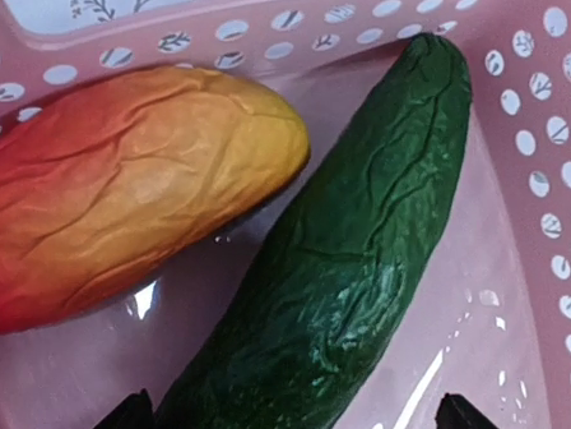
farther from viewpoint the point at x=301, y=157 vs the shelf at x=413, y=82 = not found
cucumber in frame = yes
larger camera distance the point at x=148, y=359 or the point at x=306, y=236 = point at x=148, y=359
